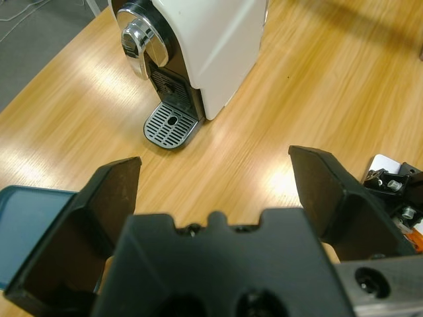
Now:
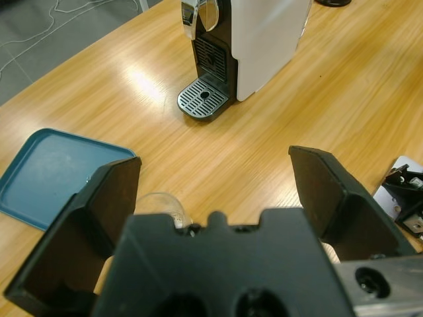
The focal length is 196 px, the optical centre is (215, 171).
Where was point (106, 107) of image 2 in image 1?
[69, 148]
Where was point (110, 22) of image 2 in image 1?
[56, 23]
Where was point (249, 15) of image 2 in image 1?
[202, 45]
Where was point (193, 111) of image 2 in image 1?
[163, 141]
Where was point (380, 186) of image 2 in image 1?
hidden
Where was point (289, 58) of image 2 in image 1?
[254, 61]
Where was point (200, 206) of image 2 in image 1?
hidden
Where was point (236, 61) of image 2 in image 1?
[198, 90]
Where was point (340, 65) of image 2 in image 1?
[307, 61]
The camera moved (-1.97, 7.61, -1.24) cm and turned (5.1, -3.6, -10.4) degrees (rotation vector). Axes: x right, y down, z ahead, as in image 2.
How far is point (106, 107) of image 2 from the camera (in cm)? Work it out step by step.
Same point in image 1: (69, 148)
Lens distortion: small
Corrected for the turn = (69, 148) rotated by (-5.1, 3.6, 10.4) degrees = (93, 143)
Disparity in y = 143 − 107 = 36 px
Pixels from centre = 143 − 171 = -28 px
Depth = (focal length × move down − pixels from centre × move ahead) / disparity = (196 × 7.61 − (-28) × (-1.24)) / 36 = (1491.56 − 34.72) / 36 = 1456.84 / 36 = 40.5 cm
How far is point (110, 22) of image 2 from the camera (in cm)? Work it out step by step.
Same point in image 1: (56, 23)
Lens distortion: too large to triangulate
Depth by eye ≈ 183.4 cm
